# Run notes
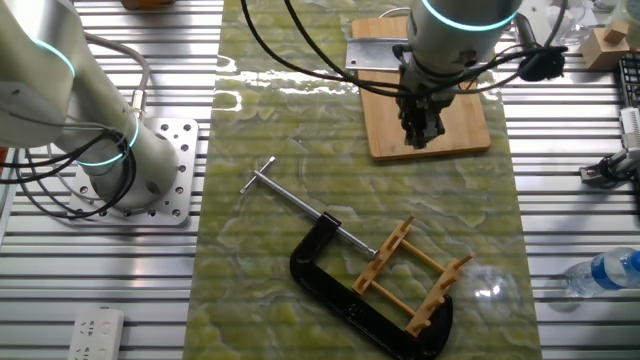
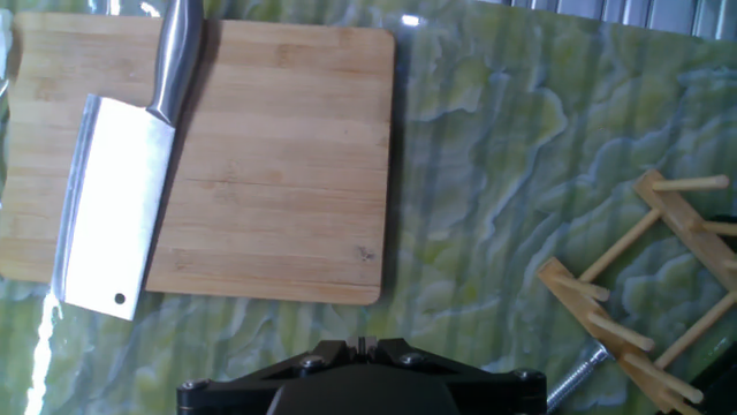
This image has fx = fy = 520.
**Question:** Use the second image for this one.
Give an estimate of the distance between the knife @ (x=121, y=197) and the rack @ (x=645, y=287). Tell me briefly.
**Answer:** Close to 18.1 inches.

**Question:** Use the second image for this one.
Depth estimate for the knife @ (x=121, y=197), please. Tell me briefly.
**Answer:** Roughly 17.7 inches from the viewpoint.

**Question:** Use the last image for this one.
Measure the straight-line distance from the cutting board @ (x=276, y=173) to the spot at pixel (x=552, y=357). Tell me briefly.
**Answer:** Close to 11.4 inches.

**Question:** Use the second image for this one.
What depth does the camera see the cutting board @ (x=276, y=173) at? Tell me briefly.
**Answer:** Maybe 17.7 inches.

